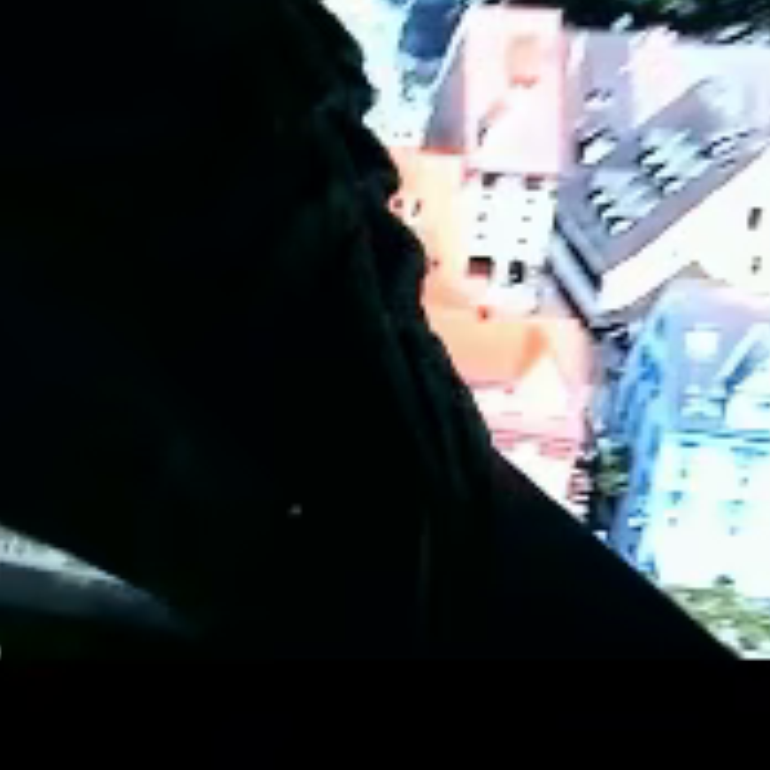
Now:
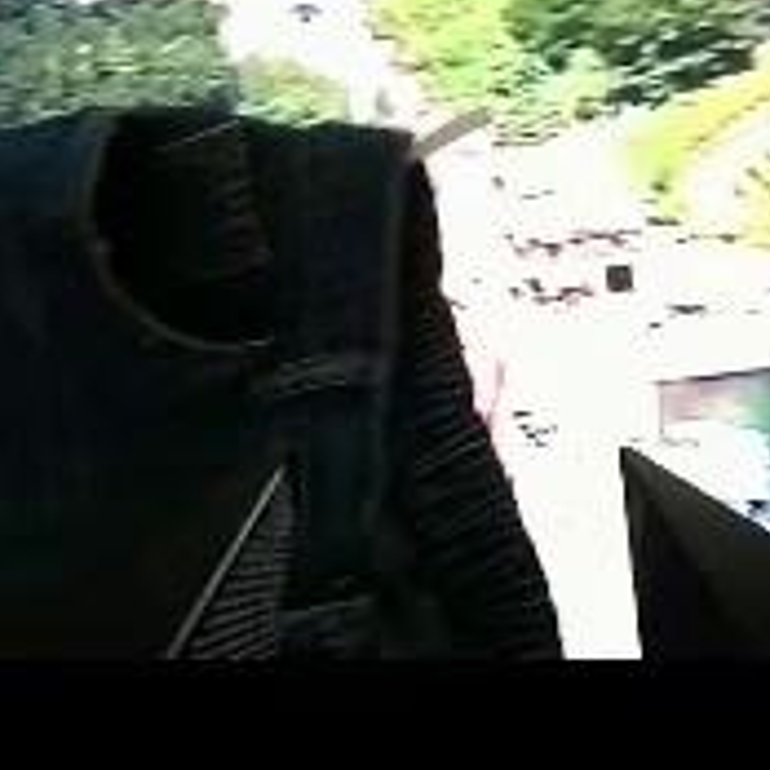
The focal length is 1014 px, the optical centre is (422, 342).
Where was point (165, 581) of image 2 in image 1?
on the gripper
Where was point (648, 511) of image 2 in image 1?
on the gripper
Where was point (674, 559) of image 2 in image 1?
on the gripper
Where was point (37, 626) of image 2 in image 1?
on the gripper
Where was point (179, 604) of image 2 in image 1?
on the gripper
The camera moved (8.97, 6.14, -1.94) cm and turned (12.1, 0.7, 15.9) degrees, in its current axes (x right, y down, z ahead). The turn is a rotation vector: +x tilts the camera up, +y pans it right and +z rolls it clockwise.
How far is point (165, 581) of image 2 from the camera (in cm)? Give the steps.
In image 1: it moves with the camera, so can't triangulate
Depth ≈ 11.5 cm
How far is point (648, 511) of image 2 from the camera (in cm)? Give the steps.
In image 1: it moves with the camera, so can't triangulate
Depth ≈ 15.0 cm
